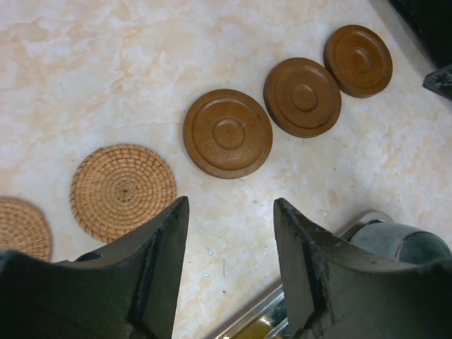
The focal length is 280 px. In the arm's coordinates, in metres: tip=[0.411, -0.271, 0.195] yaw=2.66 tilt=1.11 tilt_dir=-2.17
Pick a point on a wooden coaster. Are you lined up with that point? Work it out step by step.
Wooden coaster: pixel (228, 134)
Spot straight below the gripper: (200, 220)
Gap right in the picture ~ 0.030 m
Gap up in the picture ~ 0.102 m
Picture right, in the arm's axes = (cos(yaw), sin(yaw)) = (cos(2.66), sin(2.66)) = (-0.886, 0.463)
Picture up, in the arm's axes = (-sin(yaw), cos(yaw)) = (-0.463, -0.886)
Move = gap right * picture right + gap up * picture up = 0.030 * (-0.886, 0.463) + 0.102 * (-0.463, -0.886) = (-0.074, -0.076) m
New position = tip + move = (0.411, -0.271) + (-0.074, -0.076) = (0.337, -0.347) m
Length of the move = sqrt((-0.074)**2 + (-0.076)**2) = 0.106 m
Lined up (within 0.02 m)? 0.106 >= 0.02, so no
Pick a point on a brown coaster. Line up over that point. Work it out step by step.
Brown coaster: pixel (123, 183)
Spot straight below the gripper: (200, 220)
Gap right in the picture ~ -0.085 m
Gap up in the picture ~ 0.037 m
Picture right, in the arm's axes = (cos(yaw), sin(yaw)) = (cos(2.66), sin(2.66)) = (-0.886, 0.463)
Picture up, in the arm's axes = (-sin(yaw), cos(yaw)) = (-0.463, -0.886)
Move = gap right * picture right + gap up * picture up = -0.085 * (-0.886, 0.463) + 0.037 * (-0.463, -0.886) = (0.058, -0.072) m
New position = tip + move = (0.411, -0.271) + (0.058, -0.072) = (0.469, -0.343) m
Length of the move = sqrt(0.058**2 + (-0.072)**2) = 0.092 m
Lined up before the move (within 0.02 m)? 0.092 >= 0.02, so no
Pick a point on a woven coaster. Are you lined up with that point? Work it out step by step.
Woven coaster: pixel (24, 229)
Spot straight below the gripper: (200, 220)
Gap right in the picture ~ -0.172 m
Gap up in the picture ~ -0.011 m
Picture right, in the arm's axes = (cos(yaw), sin(yaw)) = (cos(2.66), sin(2.66)) = (-0.886, 0.463)
Picture up, in the arm's axes = (-sin(yaw), cos(yaw)) = (-0.463, -0.886)
Move = gap right * picture right + gap up * picture up = -0.172 * (-0.886, 0.463) + (-0.011) * (-0.463, -0.886) = (0.157, -0.070) m
New position = tip + move = (0.411, -0.271) + (0.157, -0.070) = (0.568, -0.341) m
Length of the move = sqrt(0.157**2 + (-0.070)**2) = 0.172 m
Lined up (within 0.02 m)? 0.172 >= 0.02, so no
